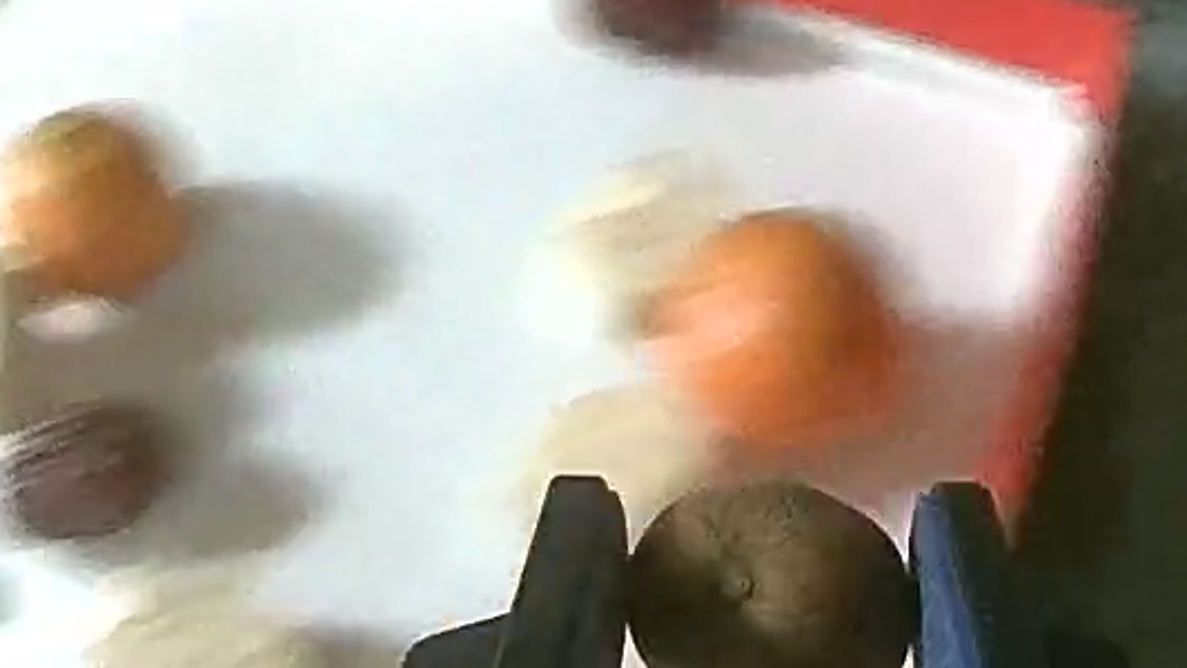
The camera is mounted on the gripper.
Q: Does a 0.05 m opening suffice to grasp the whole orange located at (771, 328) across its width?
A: Yes.
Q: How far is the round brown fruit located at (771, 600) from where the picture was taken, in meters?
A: About 0.115 m.
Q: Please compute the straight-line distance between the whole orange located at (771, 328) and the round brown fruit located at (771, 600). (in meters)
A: About 0.069 m.
